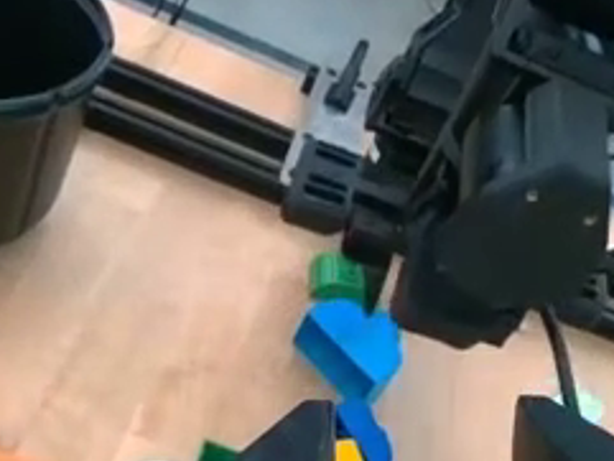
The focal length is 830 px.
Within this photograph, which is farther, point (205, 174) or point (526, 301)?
point (205, 174)

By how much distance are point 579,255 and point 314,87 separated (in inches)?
18.56

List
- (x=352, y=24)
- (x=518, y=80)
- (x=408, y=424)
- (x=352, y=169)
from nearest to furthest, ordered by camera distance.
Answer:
(x=518, y=80)
(x=352, y=169)
(x=408, y=424)
(x=352, y=24)

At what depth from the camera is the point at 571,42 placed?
326 millimetres

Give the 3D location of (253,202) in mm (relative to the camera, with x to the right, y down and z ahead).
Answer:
(-39, -20, 621)

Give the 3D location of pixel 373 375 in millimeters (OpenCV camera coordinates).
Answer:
(40, 87, 491)

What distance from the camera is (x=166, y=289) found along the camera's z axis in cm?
52.8

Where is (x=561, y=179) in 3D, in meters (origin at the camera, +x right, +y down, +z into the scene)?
(0.092, -0.018, 0.294)

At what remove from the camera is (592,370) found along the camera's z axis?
2.007ft

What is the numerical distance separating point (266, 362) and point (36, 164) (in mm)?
178

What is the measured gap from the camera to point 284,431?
0.306ft

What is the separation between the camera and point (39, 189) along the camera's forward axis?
18.49 inches

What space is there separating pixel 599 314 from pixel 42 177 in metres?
0.42

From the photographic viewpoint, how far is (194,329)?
51.2cm

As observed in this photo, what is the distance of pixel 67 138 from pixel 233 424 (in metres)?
0.18

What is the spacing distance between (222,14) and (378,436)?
7.288ft

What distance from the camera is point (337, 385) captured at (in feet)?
1.67

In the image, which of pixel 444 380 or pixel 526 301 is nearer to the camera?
pixel 526 301

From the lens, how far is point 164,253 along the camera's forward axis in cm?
55.1

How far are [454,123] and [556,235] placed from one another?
9.4 centimetres

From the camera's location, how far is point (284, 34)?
2.56 m

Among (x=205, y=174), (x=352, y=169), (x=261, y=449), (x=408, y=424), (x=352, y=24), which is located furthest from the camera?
(x=352, y=24)

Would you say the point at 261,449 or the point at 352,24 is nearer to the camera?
the point at 261,449
